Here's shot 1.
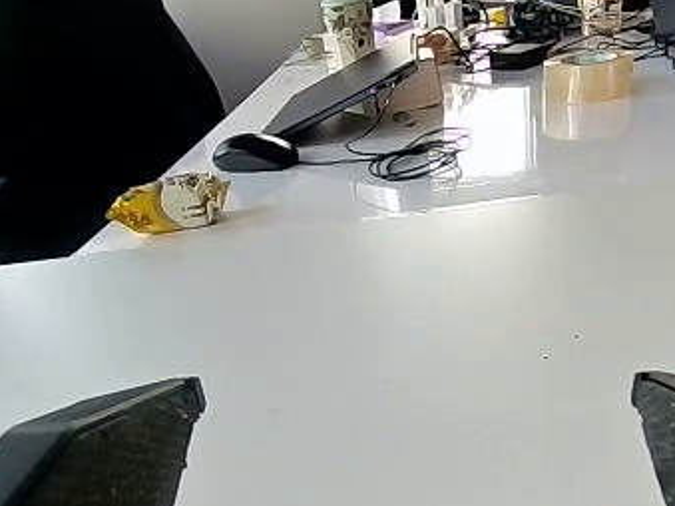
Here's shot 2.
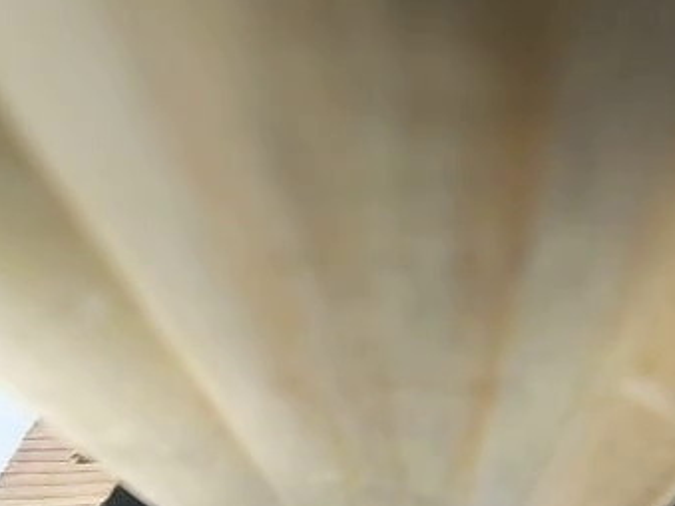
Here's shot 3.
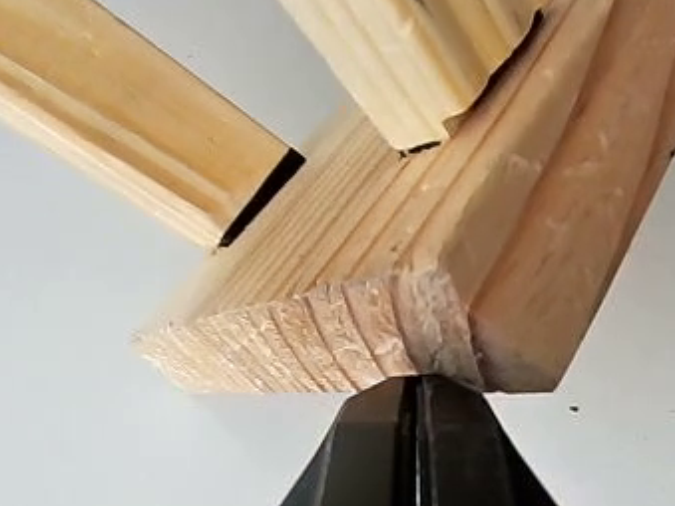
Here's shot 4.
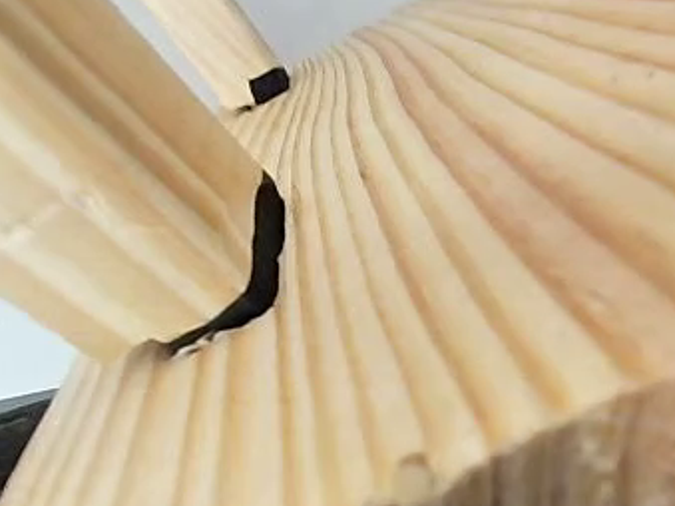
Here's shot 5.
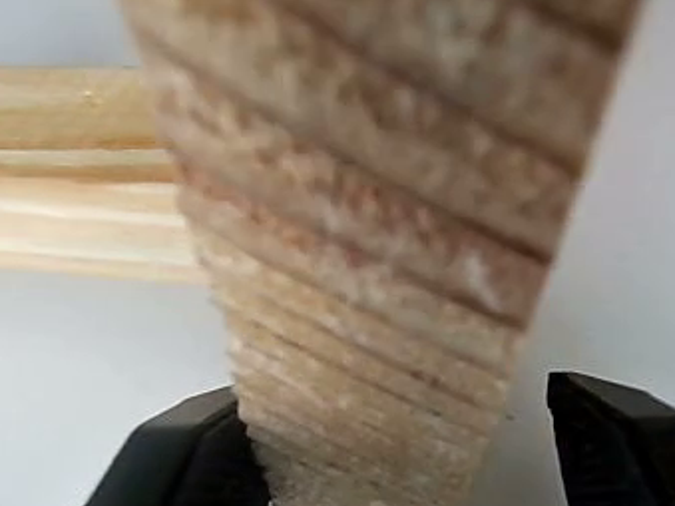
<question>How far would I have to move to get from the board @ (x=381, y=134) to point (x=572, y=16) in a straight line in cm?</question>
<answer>~1.5 cm</answer>
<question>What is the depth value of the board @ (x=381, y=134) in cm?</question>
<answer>~4.7 cm</answer>
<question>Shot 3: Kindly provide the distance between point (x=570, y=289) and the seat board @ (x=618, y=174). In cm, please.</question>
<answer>~2.0 cm</answer>
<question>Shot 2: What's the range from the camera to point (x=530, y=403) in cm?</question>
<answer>~6.6 cm</answer>
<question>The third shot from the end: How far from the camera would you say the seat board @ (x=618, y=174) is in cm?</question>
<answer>~9.2 cm</answer>
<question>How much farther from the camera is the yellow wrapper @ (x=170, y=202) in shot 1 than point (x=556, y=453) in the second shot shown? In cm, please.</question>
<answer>50.1 cm</answer>
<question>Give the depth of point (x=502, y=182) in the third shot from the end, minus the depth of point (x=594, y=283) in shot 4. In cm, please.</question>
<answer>3.9 cm</answer>
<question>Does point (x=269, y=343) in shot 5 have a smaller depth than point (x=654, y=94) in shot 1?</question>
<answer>yes</answer>
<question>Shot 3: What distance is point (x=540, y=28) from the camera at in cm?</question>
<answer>~10.6 cm</answer>
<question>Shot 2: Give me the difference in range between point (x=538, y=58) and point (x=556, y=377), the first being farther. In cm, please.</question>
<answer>~2.2 cm</answer>
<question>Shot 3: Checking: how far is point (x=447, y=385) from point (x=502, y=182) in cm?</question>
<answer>~2.9 cm</answer>
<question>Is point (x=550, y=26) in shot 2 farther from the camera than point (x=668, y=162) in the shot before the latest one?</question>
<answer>yes</answer>
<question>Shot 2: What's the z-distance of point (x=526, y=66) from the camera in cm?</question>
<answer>~9.1 cm</answer>
